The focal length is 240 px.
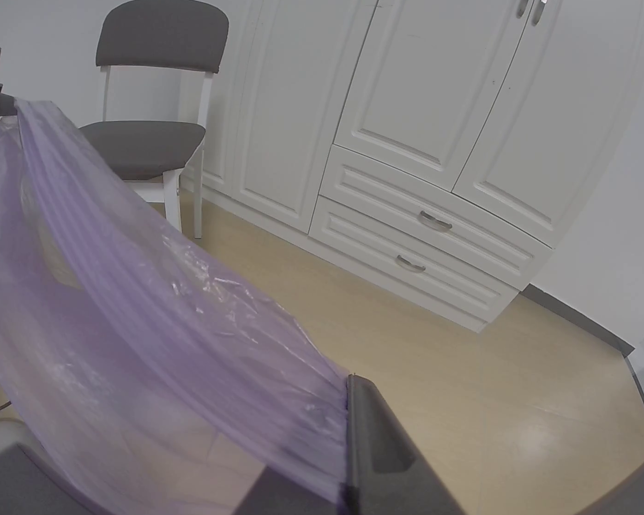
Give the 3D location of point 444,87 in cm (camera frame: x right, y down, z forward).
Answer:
(32.1, -45.9, 51.0)

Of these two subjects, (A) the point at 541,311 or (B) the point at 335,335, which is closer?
(B) the point at 335,335

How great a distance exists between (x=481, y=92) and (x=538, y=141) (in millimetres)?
207

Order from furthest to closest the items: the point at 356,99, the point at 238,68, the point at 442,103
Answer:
1. the point at 238,68
2. the point at 356,99
3. the point at 442,103

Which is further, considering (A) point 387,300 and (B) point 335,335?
(A) point 387,300

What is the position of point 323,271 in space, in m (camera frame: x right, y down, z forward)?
(0.007, 0.053, 0.924)

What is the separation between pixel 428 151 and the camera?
2.011 feet

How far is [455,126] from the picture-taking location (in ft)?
1.80

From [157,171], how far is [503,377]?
1158mm

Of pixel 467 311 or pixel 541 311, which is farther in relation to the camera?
pixel 541 311

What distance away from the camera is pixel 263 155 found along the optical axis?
852mm

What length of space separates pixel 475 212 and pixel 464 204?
42 mm

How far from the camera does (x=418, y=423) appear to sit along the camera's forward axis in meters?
0.52

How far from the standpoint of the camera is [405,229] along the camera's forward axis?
75.0cm

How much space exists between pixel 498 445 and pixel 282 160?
1.17 metres

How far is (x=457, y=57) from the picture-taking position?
0.45 m

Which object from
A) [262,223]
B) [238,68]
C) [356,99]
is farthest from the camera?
[262,223]

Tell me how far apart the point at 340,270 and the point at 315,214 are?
24.2cm

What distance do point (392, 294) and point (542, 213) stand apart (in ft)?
1.96

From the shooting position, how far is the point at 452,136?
565 millimetres

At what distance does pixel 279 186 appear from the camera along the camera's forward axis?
88.9 cm

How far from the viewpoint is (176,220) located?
453 millimetres

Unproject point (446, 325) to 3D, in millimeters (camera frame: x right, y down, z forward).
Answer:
(480, 264, 837)
